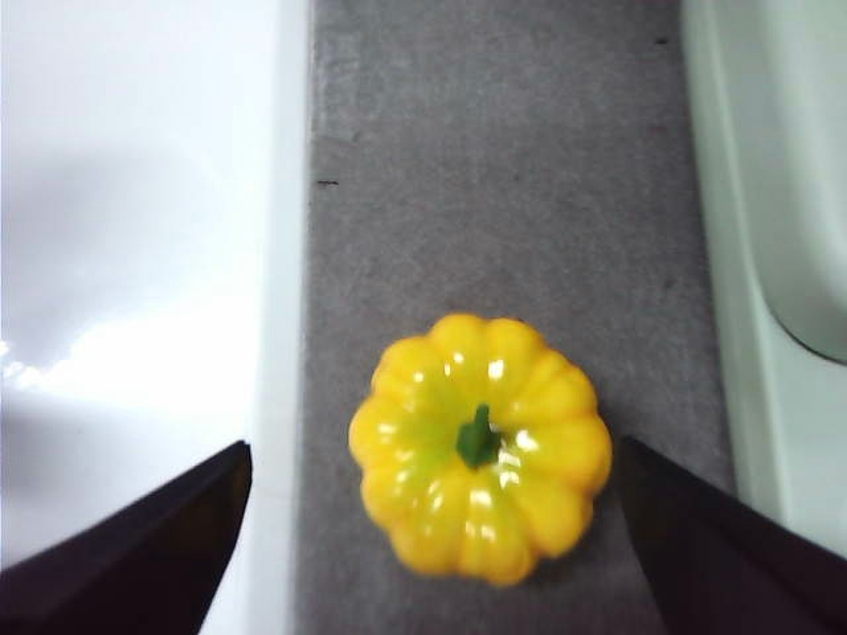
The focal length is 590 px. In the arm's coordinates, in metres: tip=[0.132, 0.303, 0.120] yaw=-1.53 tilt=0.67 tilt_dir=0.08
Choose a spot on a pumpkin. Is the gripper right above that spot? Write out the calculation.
Pumpkin: pixel (479, 443)
Where the gripper would land: (441, 469)
Gap right in the picture ≈ 0.010 m
Gap up in the picture ≈ 0.007 m
Picture right, in the arm's axes = (cos(yaw), sin(yaw)) = (cos(-1.53), sin(-1.53)) = (0.041, -0.999)
Picture up, in the arm's axes = (-sin(yaw), cos(yaw)) = (0.999, 0.041)
Move = gap right × picture right + gap up × picture up = 0.010 × (0.041, -0.999) + 0.007 × (0.999, 0.041) = (0.007, -0.010) m
Goal = tip + move = (0.132, 0.303) + (0.007, -0.010) = (0.139, 0.293) m
Distance to move = √(0.007² + (-0.010)²) = 0.012 m
Lined up (within 0.02 m)? 0.012 < 0.02, so yes
